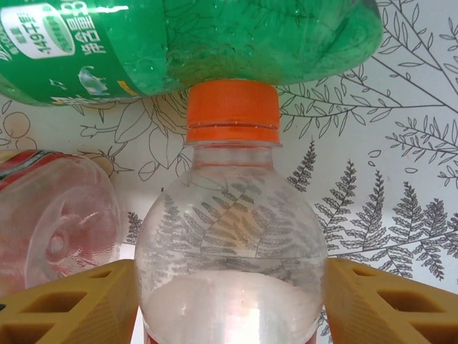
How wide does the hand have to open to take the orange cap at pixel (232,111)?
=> 17 mm.
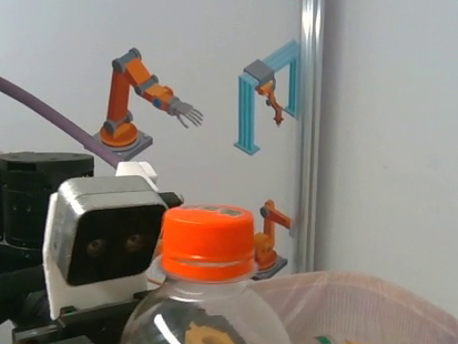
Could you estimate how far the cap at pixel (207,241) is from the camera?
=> 130 mm.
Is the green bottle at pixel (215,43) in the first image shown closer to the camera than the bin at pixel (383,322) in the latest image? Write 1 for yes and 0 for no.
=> 1
